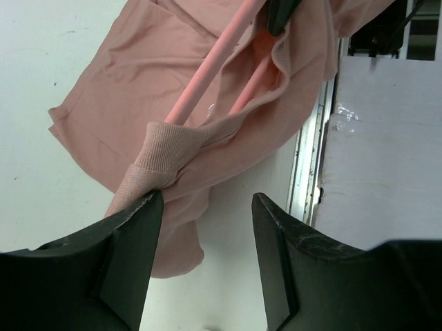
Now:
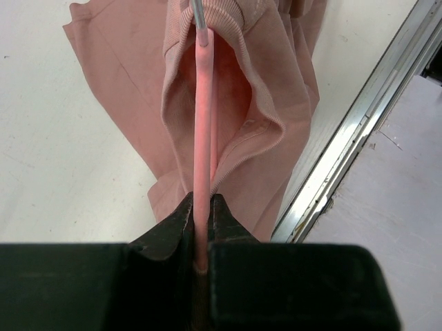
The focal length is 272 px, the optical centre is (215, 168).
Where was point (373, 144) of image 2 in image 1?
[335, 126]
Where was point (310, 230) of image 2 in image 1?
[315, 223]
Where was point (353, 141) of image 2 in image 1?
[319, 130]
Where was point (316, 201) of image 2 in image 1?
[311, 194]
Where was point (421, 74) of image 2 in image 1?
[348, 54]
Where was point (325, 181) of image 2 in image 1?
[311, 174]
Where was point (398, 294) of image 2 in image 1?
hidden
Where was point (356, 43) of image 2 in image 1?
hidden
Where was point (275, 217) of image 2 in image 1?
hidden
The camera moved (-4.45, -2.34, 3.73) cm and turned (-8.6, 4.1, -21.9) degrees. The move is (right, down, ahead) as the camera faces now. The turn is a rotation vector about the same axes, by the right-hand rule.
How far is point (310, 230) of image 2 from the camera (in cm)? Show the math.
Match in image 1: (315, 223)
Lens distortion: small
With the camera's turn undone = (315, 223) rotated by (8.6, -4.1, 21.9) degrees = (273, 210)
Shift in x = 273 - 310 = -37 px
Pixels from centre = 273 - 215 = 58 px
Depth = (focal length * move right - pixels from centre * move ahead) / shift = (272 * (-4.45) - 58 * 3.73) / (-37) = (-1210.4 - 216.34) / (-37) = -1426.74 / (-37) = 38.6 cm
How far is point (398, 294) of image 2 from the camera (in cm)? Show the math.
Match in image 1: hidden, so can't triangulate
Depth ≈ 35.9 cm
